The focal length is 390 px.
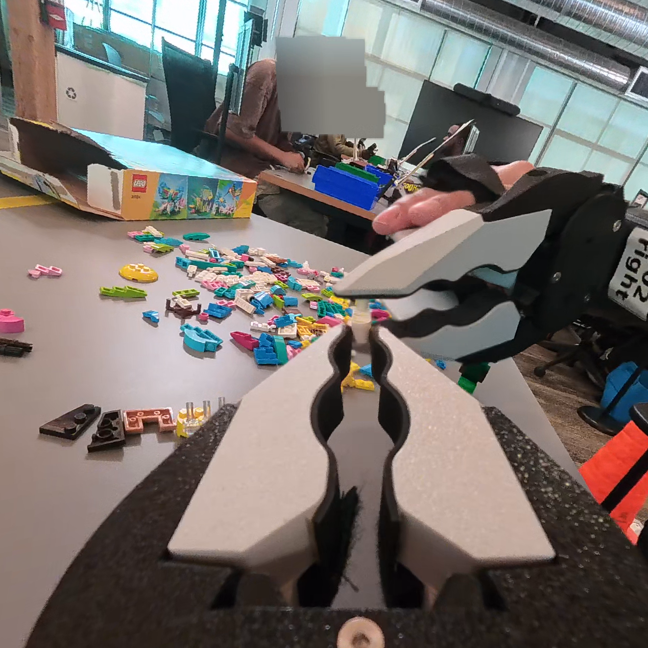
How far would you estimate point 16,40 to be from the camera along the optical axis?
3.031 meters

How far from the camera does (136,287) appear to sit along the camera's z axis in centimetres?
36.9

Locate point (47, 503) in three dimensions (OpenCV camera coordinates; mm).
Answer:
(-112, 75, 164)

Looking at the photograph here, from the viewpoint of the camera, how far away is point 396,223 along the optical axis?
0.189m

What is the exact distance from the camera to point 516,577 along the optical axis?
54mm

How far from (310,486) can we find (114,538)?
0.034 metres

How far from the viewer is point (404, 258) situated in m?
0.153

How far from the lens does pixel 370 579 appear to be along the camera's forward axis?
0.540 ft

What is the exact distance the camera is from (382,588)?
0.528ft

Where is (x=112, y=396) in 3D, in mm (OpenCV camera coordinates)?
(-118, 44, 232)

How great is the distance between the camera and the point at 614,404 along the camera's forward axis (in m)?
1.992

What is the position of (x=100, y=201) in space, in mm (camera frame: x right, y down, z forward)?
(-255, -135, 506)

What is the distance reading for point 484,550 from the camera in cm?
5.8

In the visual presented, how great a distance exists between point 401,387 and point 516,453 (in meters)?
0.032
